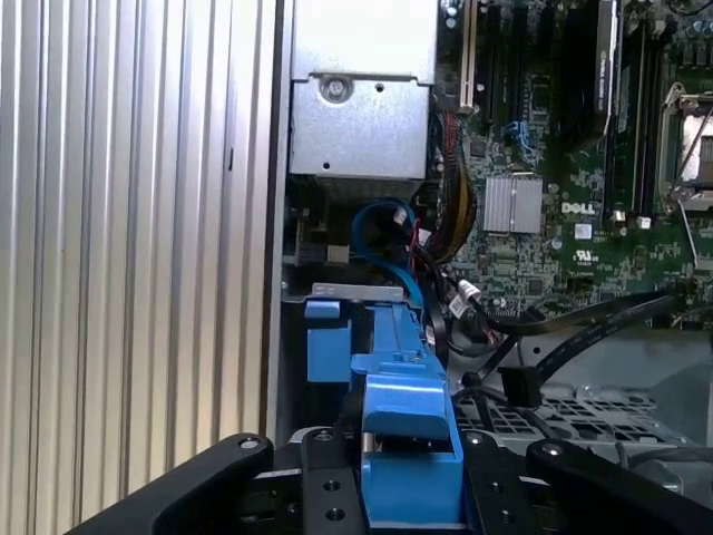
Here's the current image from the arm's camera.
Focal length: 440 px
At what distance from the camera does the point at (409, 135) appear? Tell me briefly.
Somewhere near 200 mm.
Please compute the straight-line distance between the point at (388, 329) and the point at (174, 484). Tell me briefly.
Straight line: 108 mm.
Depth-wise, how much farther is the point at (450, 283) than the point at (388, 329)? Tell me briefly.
Close to 96 mm.
